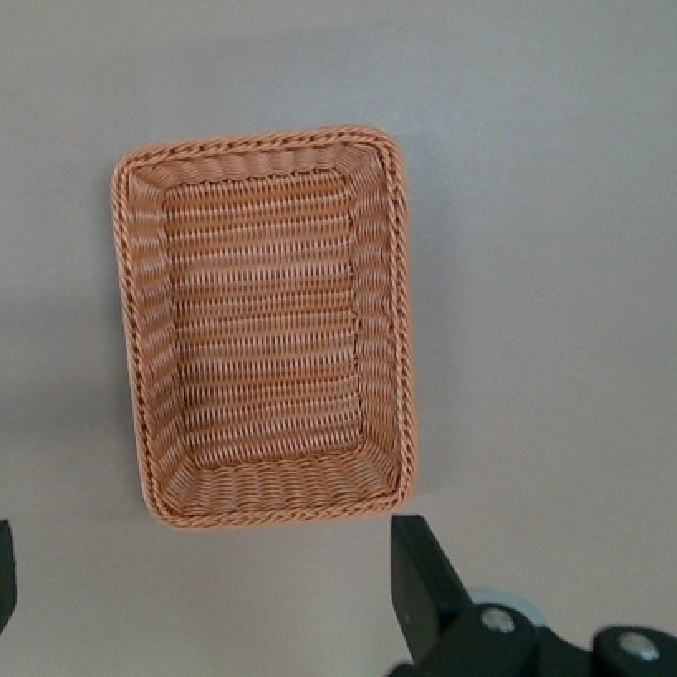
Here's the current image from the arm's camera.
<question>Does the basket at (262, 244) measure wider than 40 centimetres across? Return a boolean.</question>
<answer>False</answer>
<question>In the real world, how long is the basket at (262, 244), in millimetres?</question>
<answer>339 millimetres</answer>
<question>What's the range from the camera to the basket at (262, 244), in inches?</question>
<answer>23 inches</answer>
